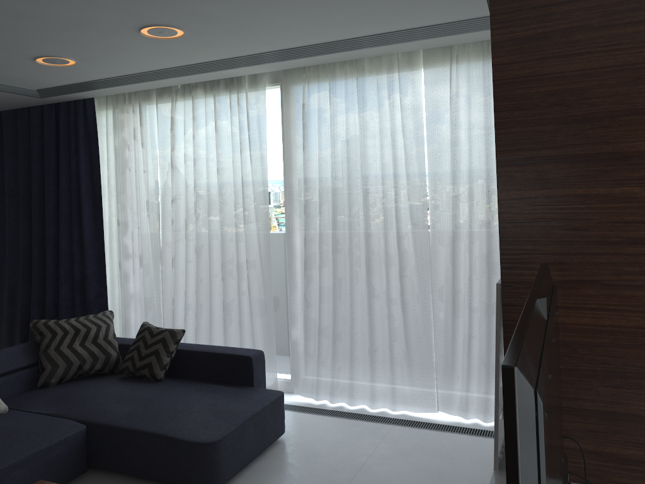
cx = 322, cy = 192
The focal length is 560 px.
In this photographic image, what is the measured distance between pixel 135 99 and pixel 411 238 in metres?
2.77

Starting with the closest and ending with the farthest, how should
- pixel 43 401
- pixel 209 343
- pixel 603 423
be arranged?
pixel 603 423, pixel 43 401, pixel 209 343

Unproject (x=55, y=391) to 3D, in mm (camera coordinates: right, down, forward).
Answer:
(-1786, 1330, 3725)

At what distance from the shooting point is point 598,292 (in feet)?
6.37

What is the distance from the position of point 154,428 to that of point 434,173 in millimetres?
2367

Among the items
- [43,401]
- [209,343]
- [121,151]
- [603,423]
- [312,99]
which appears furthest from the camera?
[121,151]

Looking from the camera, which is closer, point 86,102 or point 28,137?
point 86,102

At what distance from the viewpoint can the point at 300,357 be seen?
430 centimetres

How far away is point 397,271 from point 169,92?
8.28ft

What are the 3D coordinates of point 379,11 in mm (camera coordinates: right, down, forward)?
(309, -983, 3018)

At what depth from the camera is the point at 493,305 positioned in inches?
145

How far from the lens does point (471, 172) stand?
3752mm

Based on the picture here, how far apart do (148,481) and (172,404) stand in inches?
17.0

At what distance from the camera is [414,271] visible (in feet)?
12.9

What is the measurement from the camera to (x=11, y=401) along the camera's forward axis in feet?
11.9

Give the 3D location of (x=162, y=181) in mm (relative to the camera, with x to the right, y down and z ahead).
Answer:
(-1408, -98, 4886)

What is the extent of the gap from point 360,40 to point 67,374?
10.0 feet

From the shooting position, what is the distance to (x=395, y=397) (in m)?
3.96

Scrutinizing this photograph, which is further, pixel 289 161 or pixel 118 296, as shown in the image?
pixel 118 296

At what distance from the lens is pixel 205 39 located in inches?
135

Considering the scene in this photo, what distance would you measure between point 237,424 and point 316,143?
2.08 m

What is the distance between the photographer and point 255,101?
14.8 ft
